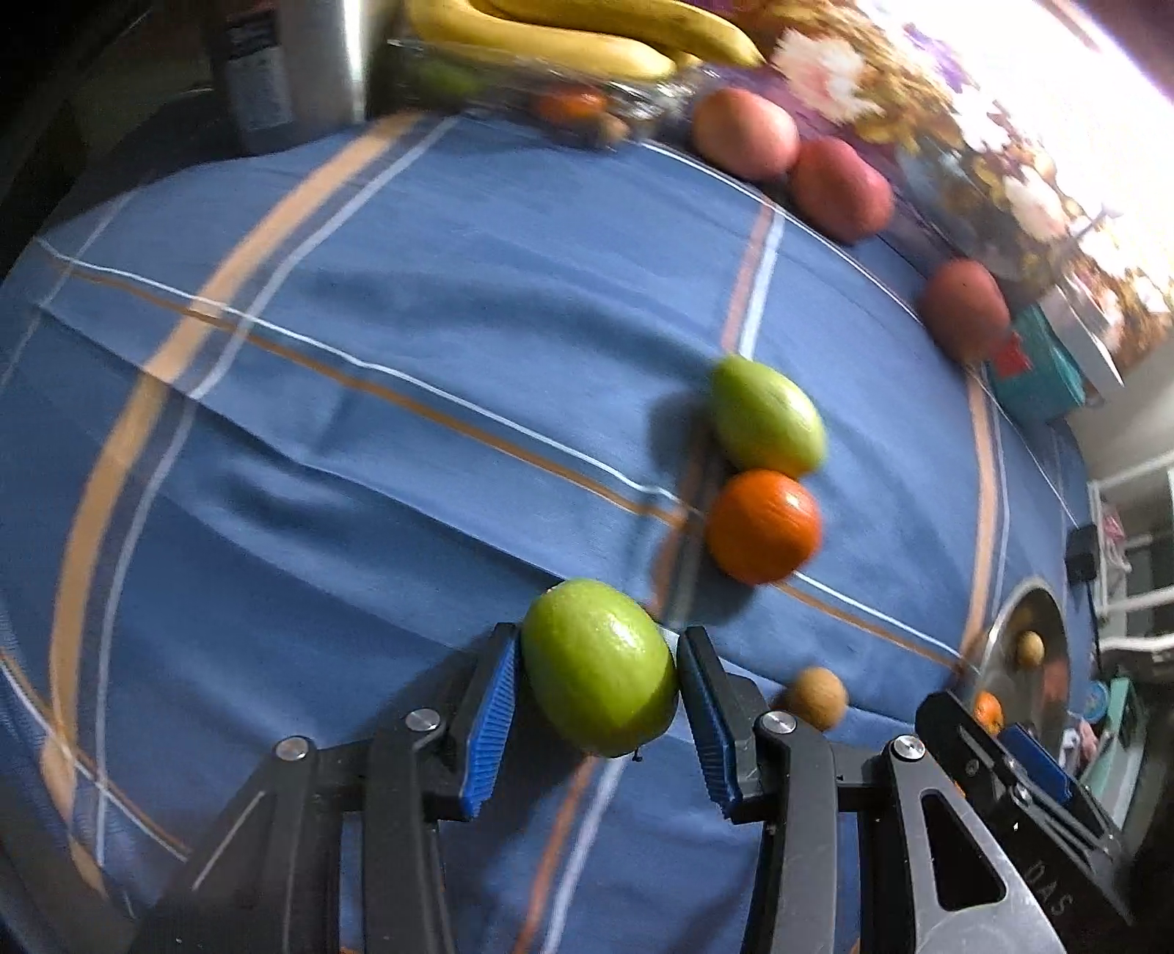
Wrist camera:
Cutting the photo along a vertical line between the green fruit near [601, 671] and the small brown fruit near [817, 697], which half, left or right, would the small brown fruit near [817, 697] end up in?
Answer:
Right
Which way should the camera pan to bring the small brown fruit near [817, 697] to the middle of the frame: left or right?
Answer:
Right
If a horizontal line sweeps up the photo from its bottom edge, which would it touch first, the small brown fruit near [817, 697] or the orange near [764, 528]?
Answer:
The small brown fruit
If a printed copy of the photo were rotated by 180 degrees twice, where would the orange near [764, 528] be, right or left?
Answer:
Right
